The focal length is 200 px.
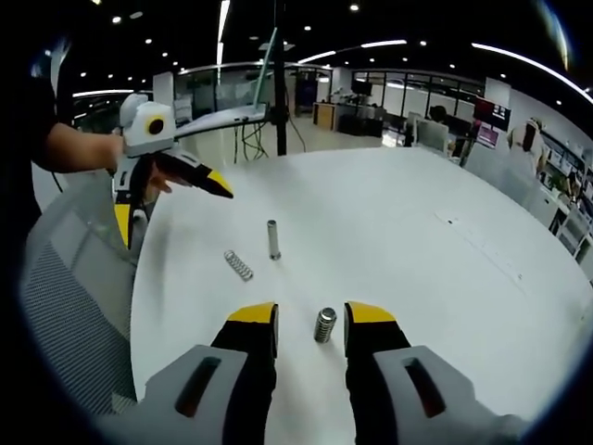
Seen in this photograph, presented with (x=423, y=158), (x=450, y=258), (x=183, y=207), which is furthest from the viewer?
(x=423, y=158)

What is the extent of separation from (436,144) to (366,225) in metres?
2.204

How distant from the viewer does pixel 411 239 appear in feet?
0.986

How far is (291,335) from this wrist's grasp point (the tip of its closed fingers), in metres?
0.076

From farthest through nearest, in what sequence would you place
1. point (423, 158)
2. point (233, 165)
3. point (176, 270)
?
point (423, 158) → point (233, 165) → point (176, 270)

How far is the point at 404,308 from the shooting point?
19.5 cm

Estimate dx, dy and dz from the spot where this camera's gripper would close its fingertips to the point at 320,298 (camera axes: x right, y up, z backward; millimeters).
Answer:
(13, -30, -87)

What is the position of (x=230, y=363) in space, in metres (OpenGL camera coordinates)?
(-0.027, -0.052, -0.052)

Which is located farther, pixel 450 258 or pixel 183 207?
pixel 183 207

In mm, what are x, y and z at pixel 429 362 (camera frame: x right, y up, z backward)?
(42, -49, -43)

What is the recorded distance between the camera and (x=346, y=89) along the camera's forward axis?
16.726 feet

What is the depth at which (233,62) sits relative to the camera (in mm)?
3861

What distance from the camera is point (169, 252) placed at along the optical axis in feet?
0.841

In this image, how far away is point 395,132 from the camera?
15.234 ft

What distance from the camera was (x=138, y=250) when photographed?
25.6 cm

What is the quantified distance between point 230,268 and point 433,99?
6.036m

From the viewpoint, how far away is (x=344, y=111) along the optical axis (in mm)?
4379

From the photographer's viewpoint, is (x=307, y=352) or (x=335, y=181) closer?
(x=307, y=352)

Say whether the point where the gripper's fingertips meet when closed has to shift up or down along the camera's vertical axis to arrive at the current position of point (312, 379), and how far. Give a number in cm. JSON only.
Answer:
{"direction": "down", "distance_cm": 8.5}

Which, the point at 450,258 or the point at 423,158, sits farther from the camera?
the point at 423,158

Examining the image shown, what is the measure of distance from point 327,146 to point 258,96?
342.5 centimetres

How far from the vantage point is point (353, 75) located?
4965 mm

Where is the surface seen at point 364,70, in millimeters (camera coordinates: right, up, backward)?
(1879, 4670, -4674)

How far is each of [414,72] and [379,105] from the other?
5.310 feet

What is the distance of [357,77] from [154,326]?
693.2cm

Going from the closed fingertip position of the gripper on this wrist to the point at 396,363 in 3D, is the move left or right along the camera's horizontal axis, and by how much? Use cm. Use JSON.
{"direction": "right", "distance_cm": 2.7}

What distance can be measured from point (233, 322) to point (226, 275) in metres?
0.168
